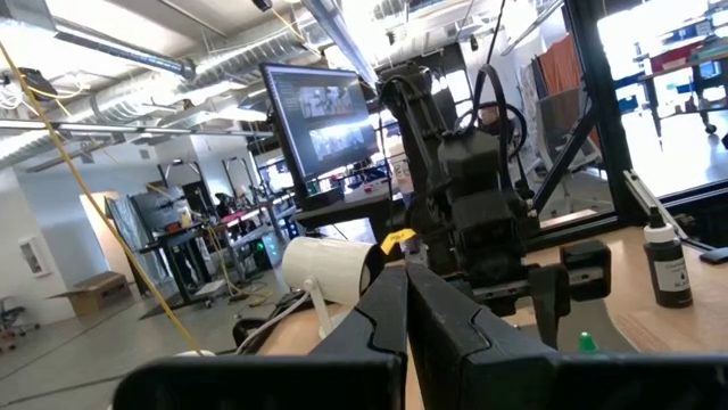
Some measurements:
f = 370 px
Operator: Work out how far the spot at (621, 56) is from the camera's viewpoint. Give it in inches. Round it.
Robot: 157 in
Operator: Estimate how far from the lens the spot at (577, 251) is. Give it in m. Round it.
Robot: 0.31 m
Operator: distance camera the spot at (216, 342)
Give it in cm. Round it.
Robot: 303 cm
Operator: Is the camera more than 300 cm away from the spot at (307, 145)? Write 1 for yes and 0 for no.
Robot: 0
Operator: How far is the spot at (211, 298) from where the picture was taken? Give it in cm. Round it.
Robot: 433 cm
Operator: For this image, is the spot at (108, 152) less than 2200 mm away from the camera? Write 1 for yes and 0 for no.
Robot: 0
